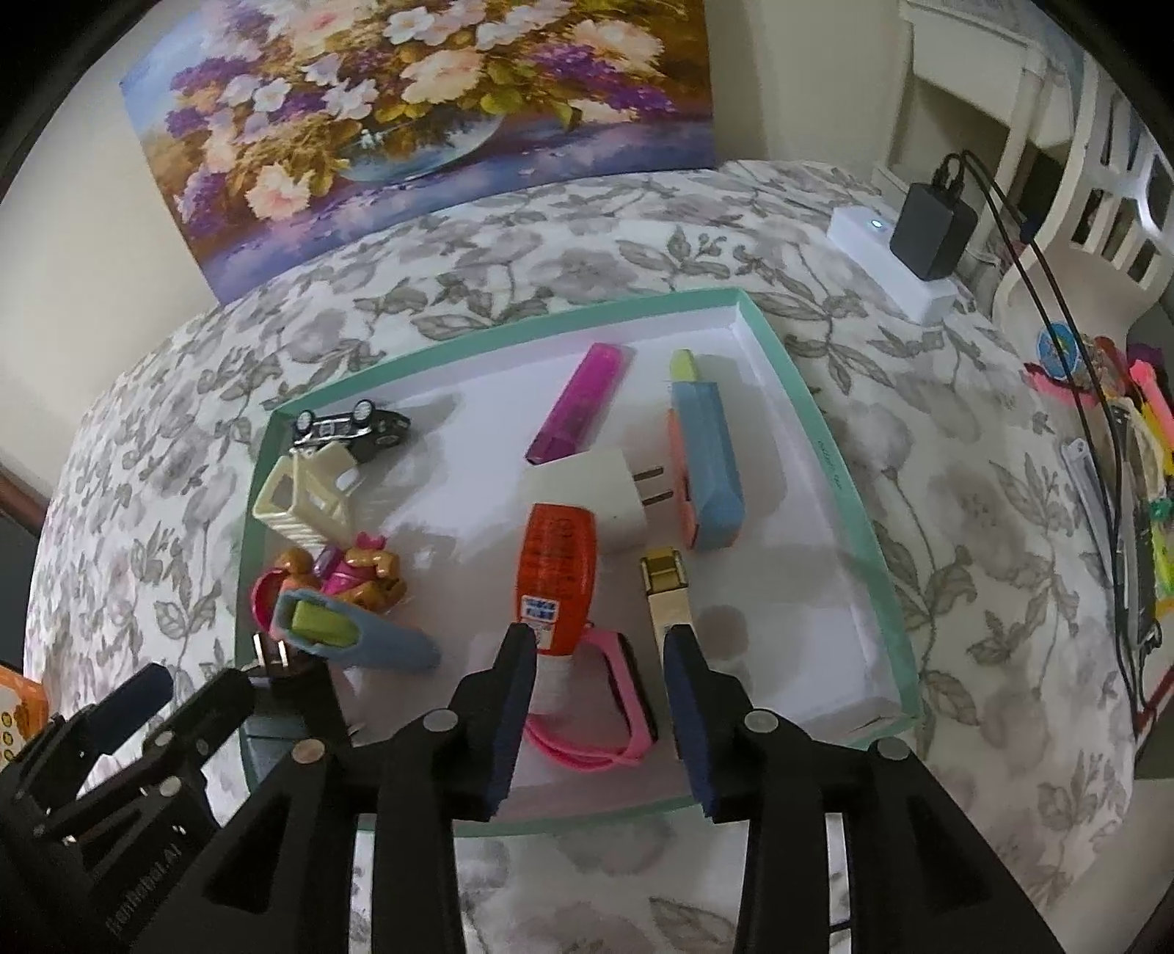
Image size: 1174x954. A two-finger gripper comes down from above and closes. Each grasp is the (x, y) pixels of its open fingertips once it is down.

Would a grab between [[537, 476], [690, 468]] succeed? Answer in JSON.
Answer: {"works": false, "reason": "finger_hits_object"}

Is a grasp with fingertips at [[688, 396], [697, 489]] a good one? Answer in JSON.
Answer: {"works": false, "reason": "finger_hits_object"}

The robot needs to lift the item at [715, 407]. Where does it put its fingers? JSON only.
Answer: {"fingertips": [[651, 478], [743, 472]]}

